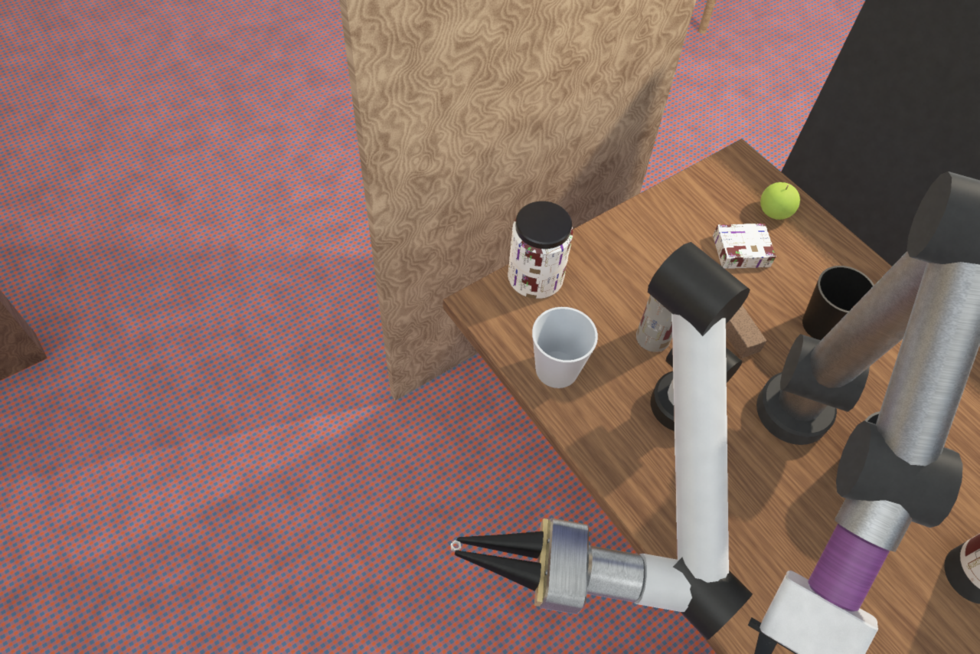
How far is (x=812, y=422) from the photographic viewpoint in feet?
3.707

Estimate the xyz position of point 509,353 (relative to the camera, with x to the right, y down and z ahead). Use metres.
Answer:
(0.029, 0.040, 1.211)

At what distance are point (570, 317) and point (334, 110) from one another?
1519 mm

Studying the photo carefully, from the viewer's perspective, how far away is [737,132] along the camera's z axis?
7.961 ft

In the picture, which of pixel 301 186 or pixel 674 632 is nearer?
pixel 674 632

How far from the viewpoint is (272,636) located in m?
1.593

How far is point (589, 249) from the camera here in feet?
4.352

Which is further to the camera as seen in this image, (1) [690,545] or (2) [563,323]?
(2) [563,323]

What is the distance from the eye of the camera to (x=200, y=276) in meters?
2.056

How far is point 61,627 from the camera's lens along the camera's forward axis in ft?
5.201

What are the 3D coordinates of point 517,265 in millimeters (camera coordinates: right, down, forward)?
(41, -93, 1216)

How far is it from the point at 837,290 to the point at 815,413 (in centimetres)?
23.2

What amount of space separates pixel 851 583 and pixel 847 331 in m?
0.288

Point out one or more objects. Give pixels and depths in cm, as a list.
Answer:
- box (744, 334): 120.9 cm

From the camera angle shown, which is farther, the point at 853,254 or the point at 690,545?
the point at 853,254

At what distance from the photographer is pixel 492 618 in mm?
1629

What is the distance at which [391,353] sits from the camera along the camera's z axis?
1710mm

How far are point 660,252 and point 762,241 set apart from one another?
0.545 feet
